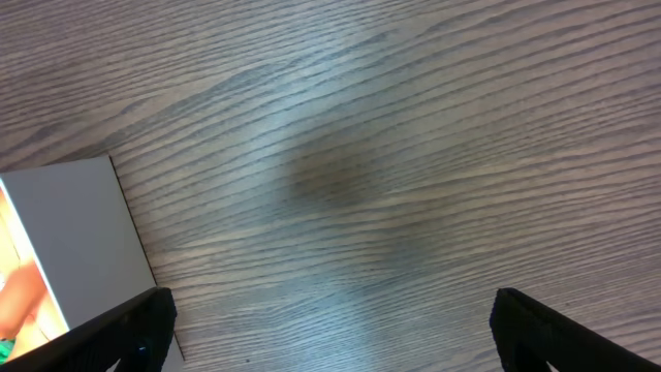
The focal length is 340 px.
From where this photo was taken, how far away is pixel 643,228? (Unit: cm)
27.7 cm
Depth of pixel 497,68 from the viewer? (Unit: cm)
25.2 cm
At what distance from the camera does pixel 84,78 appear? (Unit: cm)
25.2 cm
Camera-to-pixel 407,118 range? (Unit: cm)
25.9 cm
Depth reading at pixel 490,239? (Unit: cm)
27.8 cm
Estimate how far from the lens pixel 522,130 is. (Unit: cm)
26.1 cm
